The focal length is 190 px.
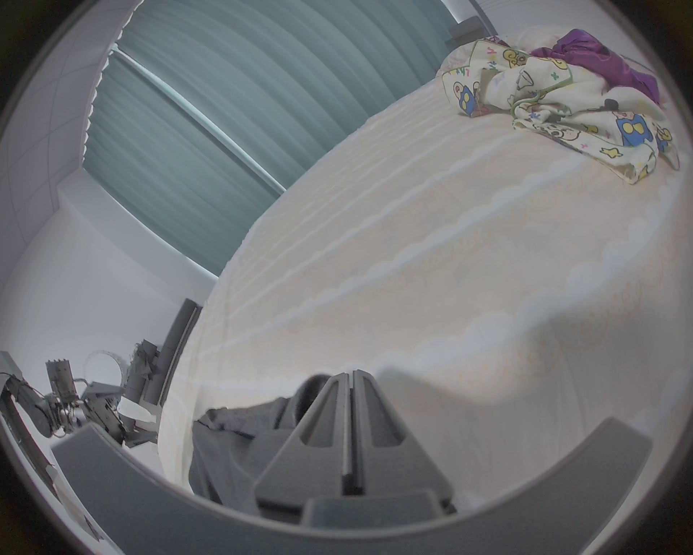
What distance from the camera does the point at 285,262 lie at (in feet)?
1.031

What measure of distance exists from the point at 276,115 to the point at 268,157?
12.42 inches

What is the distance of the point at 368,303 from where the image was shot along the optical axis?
141mm

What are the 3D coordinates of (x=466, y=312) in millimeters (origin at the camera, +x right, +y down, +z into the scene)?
(65, 19, 90)

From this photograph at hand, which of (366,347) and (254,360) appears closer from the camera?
(366,347)

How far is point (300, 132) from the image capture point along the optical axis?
108.1 cm

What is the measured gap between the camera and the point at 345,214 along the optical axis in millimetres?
259

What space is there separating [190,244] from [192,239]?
0.357 feet

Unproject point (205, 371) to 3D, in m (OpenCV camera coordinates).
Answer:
(-0.304, 0.203, 0.319)

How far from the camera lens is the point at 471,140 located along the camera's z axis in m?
0.162

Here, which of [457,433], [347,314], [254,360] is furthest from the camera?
[254,360]

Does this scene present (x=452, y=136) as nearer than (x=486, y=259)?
No

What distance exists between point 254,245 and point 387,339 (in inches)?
26.61

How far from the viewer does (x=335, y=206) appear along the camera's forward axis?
0.306m

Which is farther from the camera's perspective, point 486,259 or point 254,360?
point 254,360

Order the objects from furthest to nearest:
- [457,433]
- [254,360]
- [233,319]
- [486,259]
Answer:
[233,319] > [254,360] > [486,259] > [457,433]

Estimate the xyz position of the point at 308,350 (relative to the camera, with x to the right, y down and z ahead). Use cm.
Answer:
(-3.3, 6.3, 15.6)

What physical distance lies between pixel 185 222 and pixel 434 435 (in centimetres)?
235.0

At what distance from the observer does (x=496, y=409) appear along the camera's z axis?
56mm

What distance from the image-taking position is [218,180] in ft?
4.216

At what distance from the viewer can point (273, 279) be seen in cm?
31.1

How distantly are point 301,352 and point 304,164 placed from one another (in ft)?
4.783

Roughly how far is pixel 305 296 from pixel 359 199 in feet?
0.513
